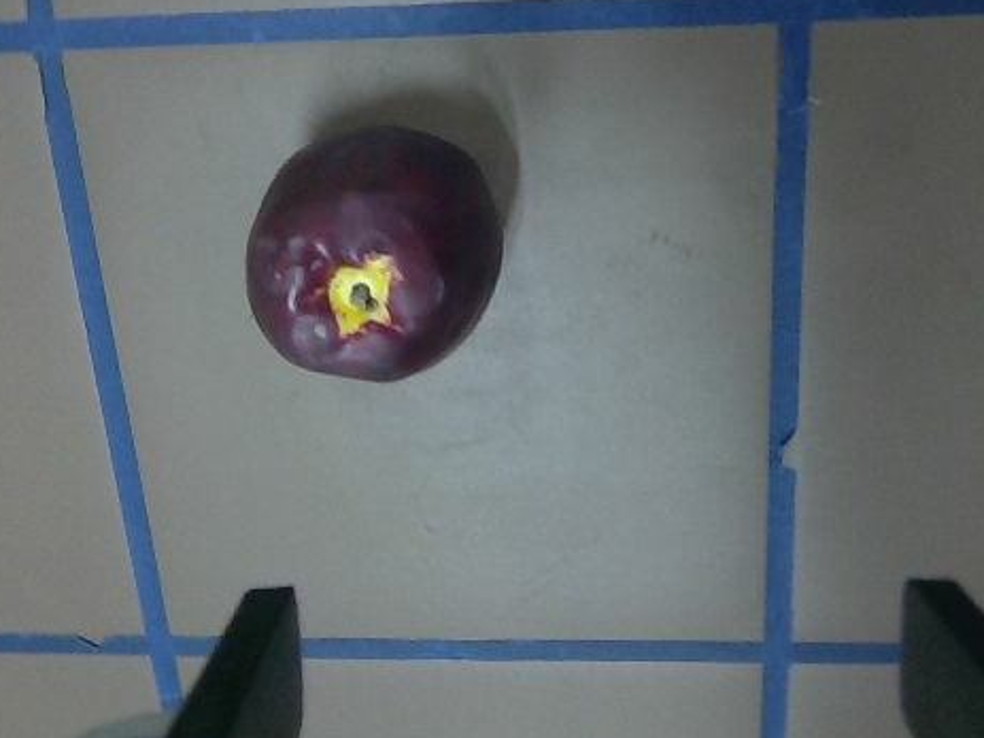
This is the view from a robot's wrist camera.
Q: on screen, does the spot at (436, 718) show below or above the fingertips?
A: below
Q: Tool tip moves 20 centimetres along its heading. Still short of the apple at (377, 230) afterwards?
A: no
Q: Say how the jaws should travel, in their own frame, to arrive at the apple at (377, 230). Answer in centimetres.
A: 5.0 centimetres to the left, 5.1 centimetres up, 10.4 centimetres forward
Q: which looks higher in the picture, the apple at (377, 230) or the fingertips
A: the apple at (377, 230)
